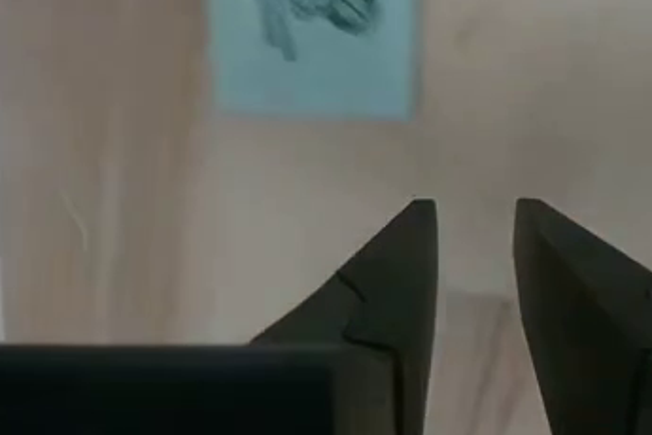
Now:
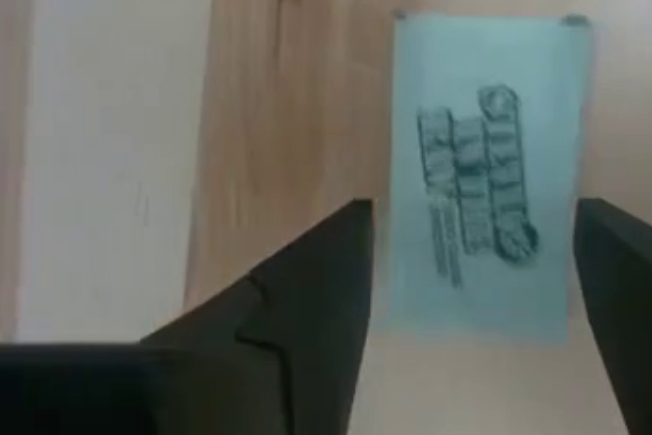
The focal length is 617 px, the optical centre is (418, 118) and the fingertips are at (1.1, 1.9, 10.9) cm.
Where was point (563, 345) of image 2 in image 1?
[405, 120]
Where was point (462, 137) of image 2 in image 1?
out of view
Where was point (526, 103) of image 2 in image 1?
out of view
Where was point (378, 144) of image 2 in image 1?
out of view
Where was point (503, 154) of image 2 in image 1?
out of view
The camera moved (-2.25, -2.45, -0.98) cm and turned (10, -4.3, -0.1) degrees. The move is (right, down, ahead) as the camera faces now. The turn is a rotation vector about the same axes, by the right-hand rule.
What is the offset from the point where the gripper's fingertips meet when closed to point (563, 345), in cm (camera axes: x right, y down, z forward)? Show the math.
Match in image 1: (405, 120)
Lens distortion: small
Corrected for the turn = (405, 120) rotated by (-10, 4.3, 0.1) degrees = (452, 229)
Parallax in y = 229 - 345 = -116 px
Pixels from centre = 229 - 118 = 111 px
Depth = (focal length · move down - pixels from centre · move ahead) / parallax = (617 · (-2.45) - 111 · (-0.98)) / (-116) = (-1511.65 - (-108.78)) / (-116) = -1402.87 / (-116) = 12.1 cm
Right of the camera = (x - centre x) · depth / focal length = (563 - 418) · 12.1 / 617 = 2.8 cm
Down from the camera = (y - centre y) · depth / focal length = (345 - 118) · 12.1 / 617 = 4.5 cm
From the fingertips = (right, down, depth) - fingertips = (2.8, 4.5, 12.1) - (1.1, 1.9, 10.9) = (1.7, 2.6, 1.2) cm
If I closed now, would that point be between the fingertips? no
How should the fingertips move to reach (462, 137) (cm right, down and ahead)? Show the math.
Match in image 1: out of view, so can't triangulate
Depth ≈ 11.6 cm
Right of the camera = (x - centre x) · depth / focal length = (462 - 418) · 11.6 / 617 = 0.8 cm
Down from the camera = (y - centre y) · depth / focal length = (137 - 118) · 11.6 / 617 = 0.4 cm
From the fingertips = (right, down, depth) - fingertips = (0.8, 0.4, 11.6) - (1.1, 1.9, 10.9) = (-0.3, -1.5, 0.7) cm
If I closed now, would that point be between the fingertips? maybe
